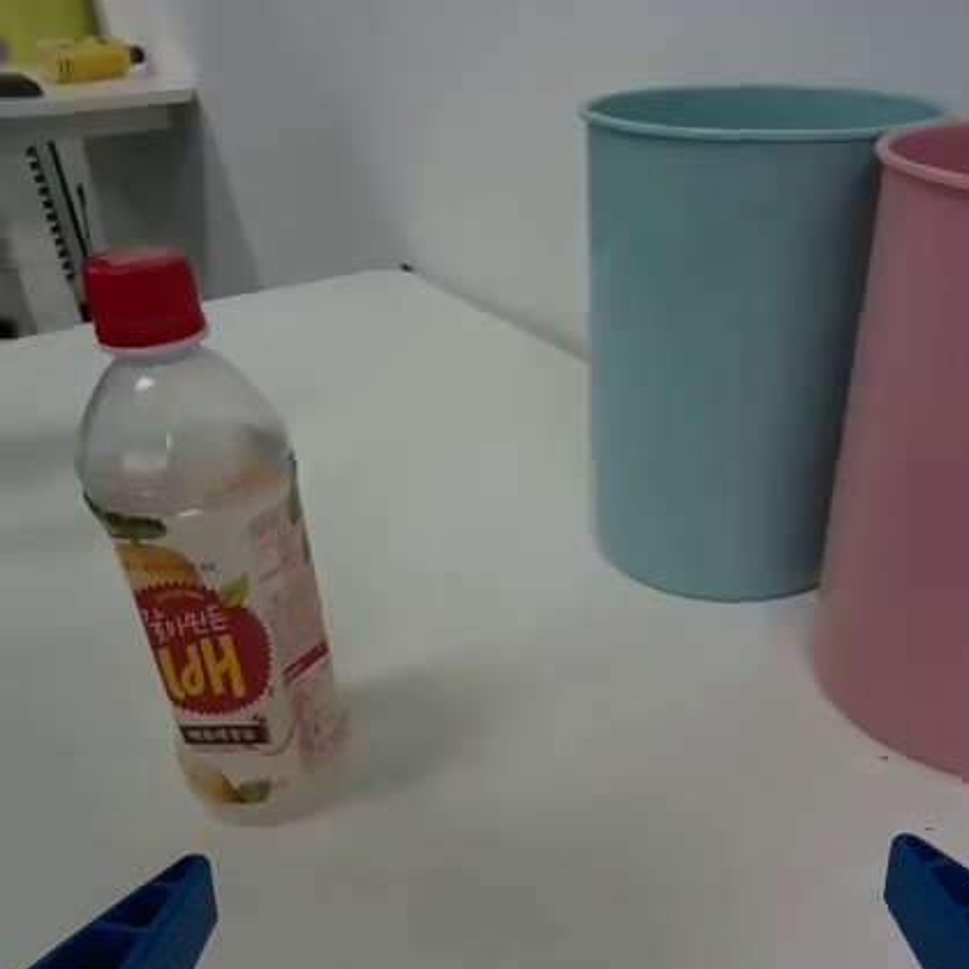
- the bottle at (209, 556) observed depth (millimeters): 289
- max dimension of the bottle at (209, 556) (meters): 0.195
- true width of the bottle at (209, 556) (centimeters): 6.1
